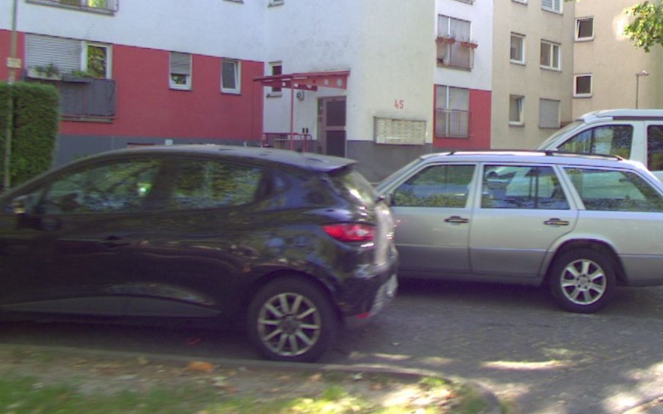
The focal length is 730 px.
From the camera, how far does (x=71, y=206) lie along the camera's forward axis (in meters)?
5.78

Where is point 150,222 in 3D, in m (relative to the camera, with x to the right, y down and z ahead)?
(-1.23, 0.10, 5.19)

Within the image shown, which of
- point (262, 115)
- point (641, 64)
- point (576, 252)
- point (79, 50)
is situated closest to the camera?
point (576, 252)

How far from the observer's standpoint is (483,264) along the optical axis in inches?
276

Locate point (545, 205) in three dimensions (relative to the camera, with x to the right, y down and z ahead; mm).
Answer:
(2478, -11, 8303)

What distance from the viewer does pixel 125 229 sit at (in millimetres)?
5311

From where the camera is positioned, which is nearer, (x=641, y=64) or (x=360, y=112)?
(x=360, y=112)

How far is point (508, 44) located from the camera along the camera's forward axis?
3200 centimetres

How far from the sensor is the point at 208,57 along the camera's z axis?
72.2ft

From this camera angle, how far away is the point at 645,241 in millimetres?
6668

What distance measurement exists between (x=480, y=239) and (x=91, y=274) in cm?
351

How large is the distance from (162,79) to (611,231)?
16604 mm

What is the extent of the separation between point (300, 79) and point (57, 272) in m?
14.5

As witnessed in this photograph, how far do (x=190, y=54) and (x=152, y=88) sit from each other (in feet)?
5.19

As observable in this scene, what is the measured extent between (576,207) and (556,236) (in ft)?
1.11

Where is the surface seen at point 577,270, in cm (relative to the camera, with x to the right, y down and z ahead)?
(231, 57, 670)

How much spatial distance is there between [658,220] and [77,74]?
16.2 meters

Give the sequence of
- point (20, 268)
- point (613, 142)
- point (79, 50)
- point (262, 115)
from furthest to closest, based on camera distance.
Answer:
1. point (79, 50)
2. point (262, 115)
3. point (613, 142)
4. point (20, 268)

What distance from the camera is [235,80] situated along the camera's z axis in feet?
74.8

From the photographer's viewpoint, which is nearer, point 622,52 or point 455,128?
point 455,128

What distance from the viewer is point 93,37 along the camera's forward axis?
19720mm

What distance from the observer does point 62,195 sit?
18.7 ft
